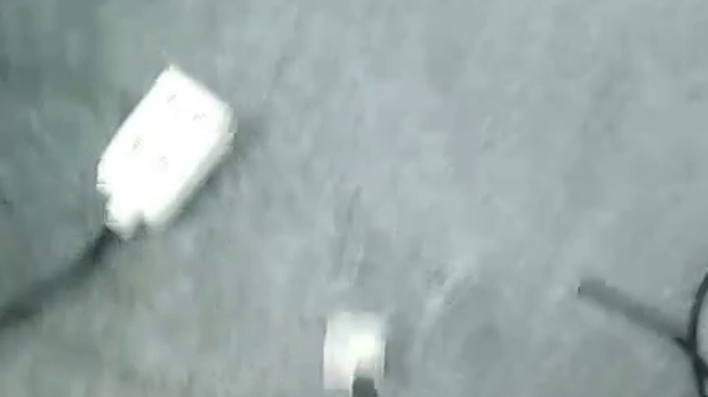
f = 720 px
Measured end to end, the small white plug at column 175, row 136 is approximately 2.6 inches.
